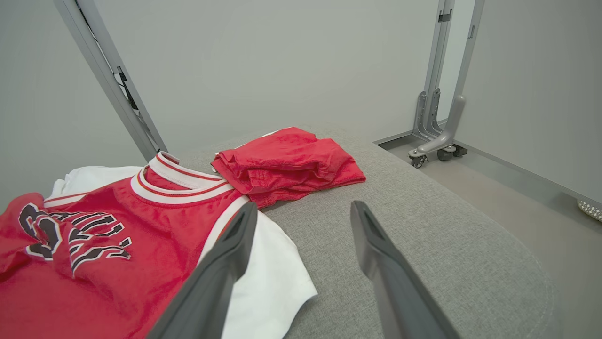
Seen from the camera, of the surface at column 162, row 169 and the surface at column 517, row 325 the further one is the surface at column 162, row 169.
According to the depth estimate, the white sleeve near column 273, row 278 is 18.6 cm from the camera.
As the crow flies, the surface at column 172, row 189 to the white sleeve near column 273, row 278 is 16.8 cm.
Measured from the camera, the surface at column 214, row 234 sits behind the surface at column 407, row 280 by 14.6 cm.
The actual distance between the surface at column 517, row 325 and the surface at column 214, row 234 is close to 26.0 cm.
